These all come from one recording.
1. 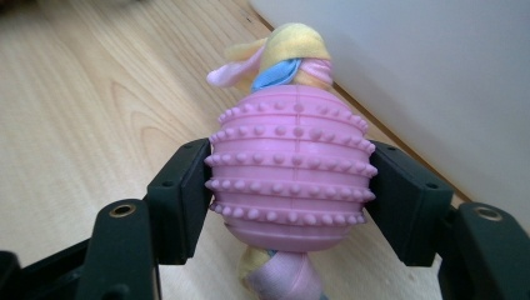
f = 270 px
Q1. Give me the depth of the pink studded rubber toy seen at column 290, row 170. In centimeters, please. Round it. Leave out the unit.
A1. 7

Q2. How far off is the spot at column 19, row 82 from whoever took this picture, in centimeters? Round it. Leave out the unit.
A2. 19

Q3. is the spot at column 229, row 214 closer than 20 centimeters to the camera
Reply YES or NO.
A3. YES.

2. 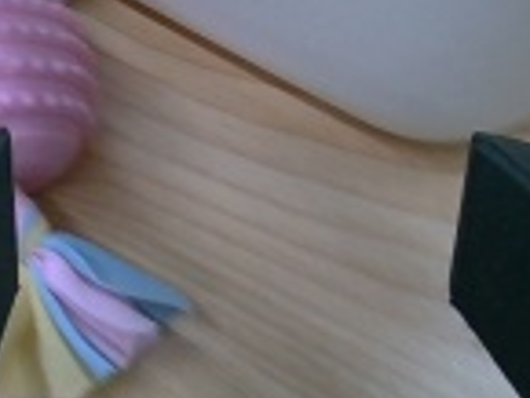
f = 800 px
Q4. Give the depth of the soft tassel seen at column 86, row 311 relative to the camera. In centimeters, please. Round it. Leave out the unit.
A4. 16

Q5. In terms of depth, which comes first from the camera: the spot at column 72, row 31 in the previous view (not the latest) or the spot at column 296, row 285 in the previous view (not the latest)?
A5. spot at column 296, row 285 in the previous view (not the latest)

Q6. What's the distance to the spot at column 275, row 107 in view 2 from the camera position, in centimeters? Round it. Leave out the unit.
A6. 21

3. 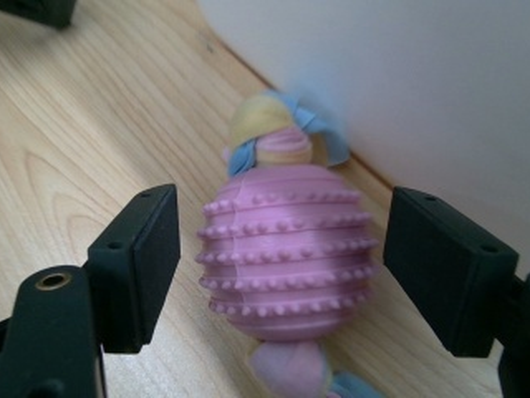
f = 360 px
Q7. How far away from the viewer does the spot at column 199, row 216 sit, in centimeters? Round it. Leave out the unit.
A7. 16

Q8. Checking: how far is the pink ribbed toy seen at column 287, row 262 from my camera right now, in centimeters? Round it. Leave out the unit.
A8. 8

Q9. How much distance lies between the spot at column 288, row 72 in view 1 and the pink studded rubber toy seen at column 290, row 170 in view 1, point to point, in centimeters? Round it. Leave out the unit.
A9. 4

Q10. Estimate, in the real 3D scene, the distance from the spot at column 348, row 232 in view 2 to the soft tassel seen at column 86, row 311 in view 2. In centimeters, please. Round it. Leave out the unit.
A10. 7

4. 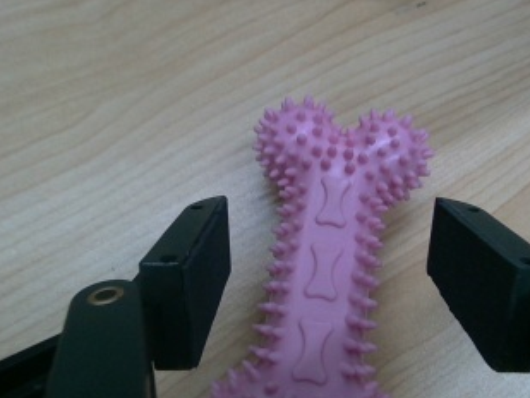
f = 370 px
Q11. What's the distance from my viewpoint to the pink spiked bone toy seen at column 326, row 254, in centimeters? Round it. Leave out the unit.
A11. 8

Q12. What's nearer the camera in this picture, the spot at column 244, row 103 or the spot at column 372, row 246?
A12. spot at column 372, row 246

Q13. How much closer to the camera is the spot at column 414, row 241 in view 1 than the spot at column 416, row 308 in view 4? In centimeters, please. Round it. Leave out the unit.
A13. 4

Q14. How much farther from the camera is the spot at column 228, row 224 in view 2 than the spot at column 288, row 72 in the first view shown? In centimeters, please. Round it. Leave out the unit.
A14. 10

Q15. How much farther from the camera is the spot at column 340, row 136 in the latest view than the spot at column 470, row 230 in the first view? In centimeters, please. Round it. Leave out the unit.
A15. 5

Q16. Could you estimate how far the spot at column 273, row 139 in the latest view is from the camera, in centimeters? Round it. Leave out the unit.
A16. 11

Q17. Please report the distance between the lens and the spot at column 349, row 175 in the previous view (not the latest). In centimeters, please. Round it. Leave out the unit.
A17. 16

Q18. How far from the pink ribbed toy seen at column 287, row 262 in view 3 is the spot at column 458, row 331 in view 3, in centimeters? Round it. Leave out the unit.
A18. 4

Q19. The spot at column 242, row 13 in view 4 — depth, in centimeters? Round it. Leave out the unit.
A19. 18

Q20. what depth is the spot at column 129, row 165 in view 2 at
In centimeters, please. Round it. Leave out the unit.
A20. 20

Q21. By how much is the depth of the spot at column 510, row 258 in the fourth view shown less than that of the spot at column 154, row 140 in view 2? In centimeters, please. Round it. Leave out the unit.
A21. 14

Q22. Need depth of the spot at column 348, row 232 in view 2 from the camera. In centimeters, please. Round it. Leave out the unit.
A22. 19

